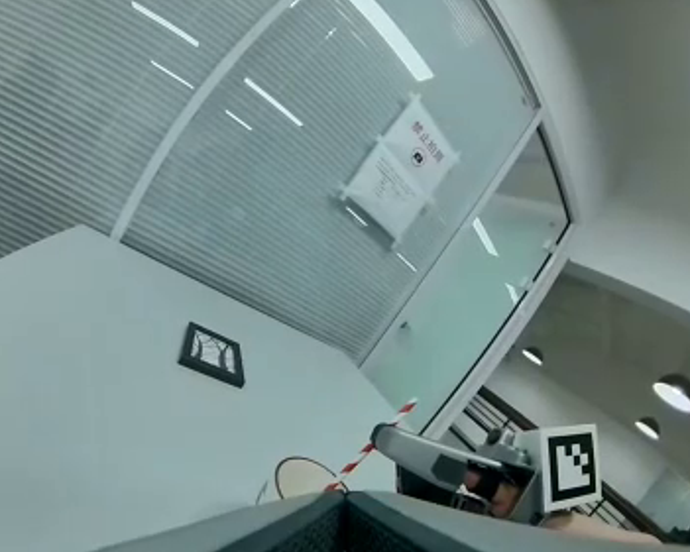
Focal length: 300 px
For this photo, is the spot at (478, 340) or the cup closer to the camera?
Checking the spot at (478, 340) against the cup, the one with less depth is the cup.
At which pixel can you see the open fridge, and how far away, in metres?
No open fridge in view, so I can't say.
